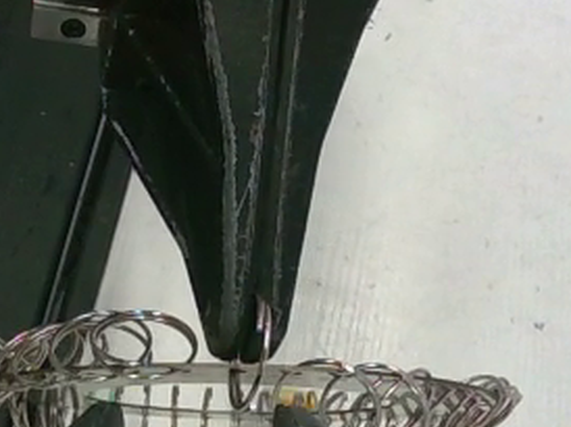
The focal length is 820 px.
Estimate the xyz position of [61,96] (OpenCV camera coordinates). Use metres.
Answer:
(-0.122, -0.063, 0.450)

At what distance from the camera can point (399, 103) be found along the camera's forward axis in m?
0.475

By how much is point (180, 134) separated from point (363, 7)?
0.051 metres

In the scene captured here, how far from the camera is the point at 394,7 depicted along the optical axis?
505 mm

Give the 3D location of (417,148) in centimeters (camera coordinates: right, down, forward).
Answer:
(7.1, -3.4, 46.3)

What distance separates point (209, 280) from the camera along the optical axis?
0.166 m

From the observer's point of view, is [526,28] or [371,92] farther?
[526,28]

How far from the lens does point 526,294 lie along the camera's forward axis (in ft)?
1.416

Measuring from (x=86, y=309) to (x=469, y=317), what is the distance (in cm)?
19.3

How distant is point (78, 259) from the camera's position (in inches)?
16.17

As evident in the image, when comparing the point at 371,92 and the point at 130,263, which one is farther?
the point at 371,92

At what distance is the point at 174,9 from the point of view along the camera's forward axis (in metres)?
0.185

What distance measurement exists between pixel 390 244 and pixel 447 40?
0.137m

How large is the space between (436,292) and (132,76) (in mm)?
265

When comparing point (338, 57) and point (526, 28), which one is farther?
point (526, 28)

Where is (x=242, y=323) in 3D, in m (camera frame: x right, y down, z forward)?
(-0.009, 0.022, 0.161)

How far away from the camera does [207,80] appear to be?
0.573 feet

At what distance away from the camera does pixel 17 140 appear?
1.423ft

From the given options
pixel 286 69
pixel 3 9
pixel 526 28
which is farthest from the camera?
pixel 526 28

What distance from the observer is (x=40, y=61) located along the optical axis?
456 mm

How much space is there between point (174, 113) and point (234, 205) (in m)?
0.042

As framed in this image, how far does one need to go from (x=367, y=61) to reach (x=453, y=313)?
0.155 m

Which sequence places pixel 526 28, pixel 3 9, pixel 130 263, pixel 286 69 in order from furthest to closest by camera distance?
pixel 526 28 → pixel 3 9 → pixel 130 263 → pixel 286 69
